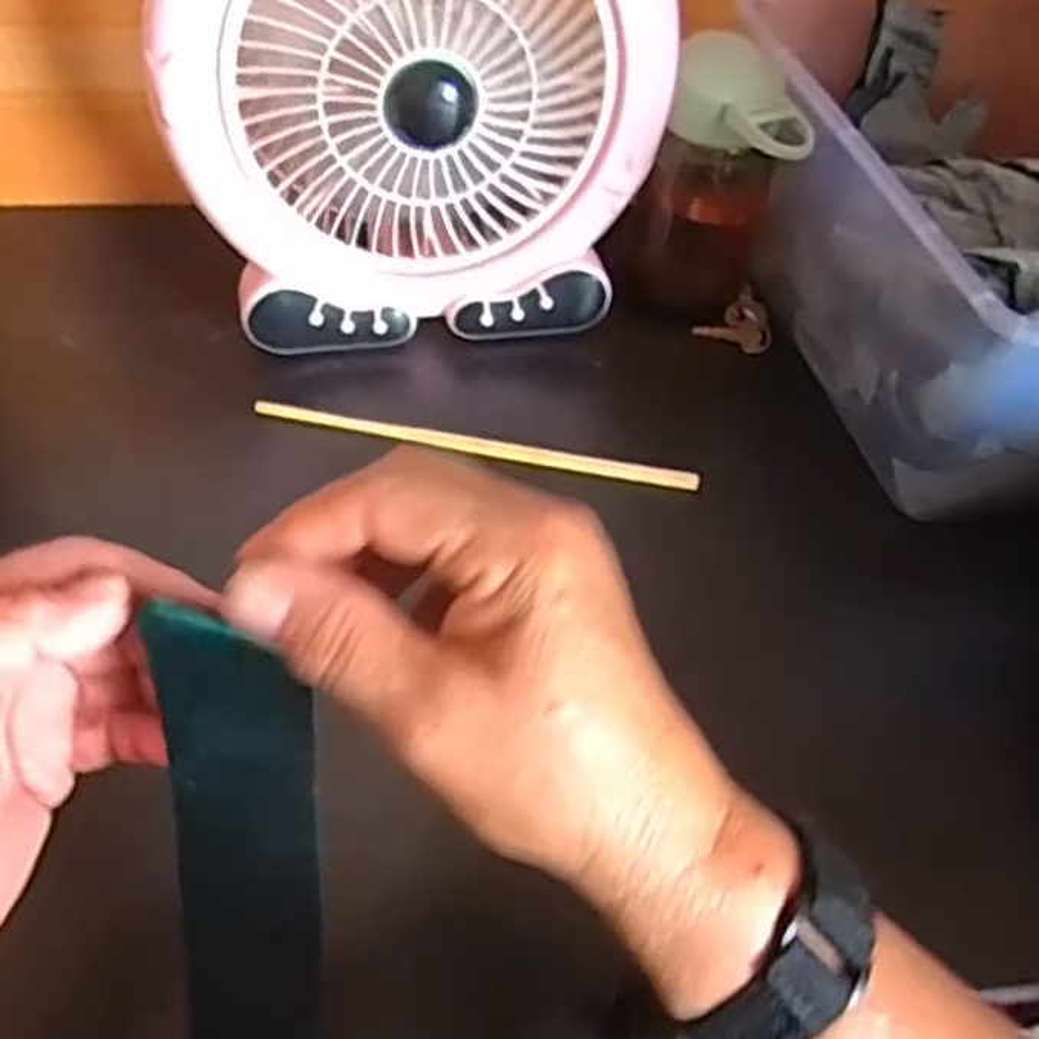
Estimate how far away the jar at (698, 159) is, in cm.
56.1
